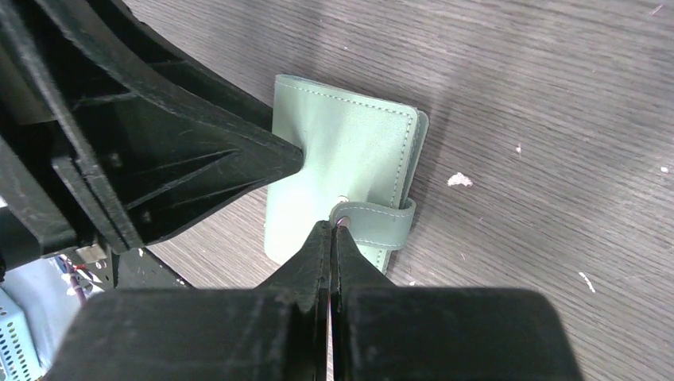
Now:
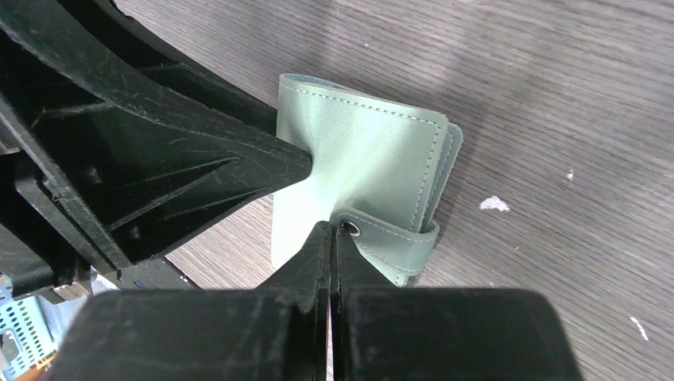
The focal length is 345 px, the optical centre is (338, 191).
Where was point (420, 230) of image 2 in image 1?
[399, 206]
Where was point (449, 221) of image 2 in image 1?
[424, 200]
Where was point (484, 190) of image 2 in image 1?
[450, 168]
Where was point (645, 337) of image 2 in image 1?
[592, 290]
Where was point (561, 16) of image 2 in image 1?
[499, 17]
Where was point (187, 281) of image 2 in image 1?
[183, 283]
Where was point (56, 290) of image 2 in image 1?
[78, 250]
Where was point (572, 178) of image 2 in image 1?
[520, 151]
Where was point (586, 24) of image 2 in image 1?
[518, 22]
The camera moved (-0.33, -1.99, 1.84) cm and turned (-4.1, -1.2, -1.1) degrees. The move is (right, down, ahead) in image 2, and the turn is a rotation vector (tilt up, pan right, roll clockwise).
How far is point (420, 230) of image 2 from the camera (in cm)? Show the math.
Match in image 1: (399, 206)
Lens distortion: small
With the camera's turn undone = (399, 206) rotated by (4.1, 1.2, 1.1) degrees = (406, 183)
Shift in y = 183 - 230 = -47 px
Pixels from centre = 183 - 191 = -8 px
Depth = (focal length * move down - pixels from centre * move ahead) / shift = (345 * (-1.99) - (-8) * 1.84) / (-47) = (-686.55 - (-14.72)) / (-47) = -671.83 / (-47) = 14.3 cm
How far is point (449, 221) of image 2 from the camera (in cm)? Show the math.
Match in image 1: (424, 200)
Lens distortion: small
With the camera's turn undone = (424, 200) rotated by (4.1, 1.2, 1.1) degrees = (432, 177)
Shift in y = 177 - 221 = -44 px
Pixels from centre = 177 - 191 = -14 px
Depth = (focal length * move down - pixels from centre * move ahead) / shift = (345 * (-1.99) - (-14) * 1.84) / (-44) = (-686.55 - (-25.76)) / (-44) = -660.79 / (-44) = 15.0 cm
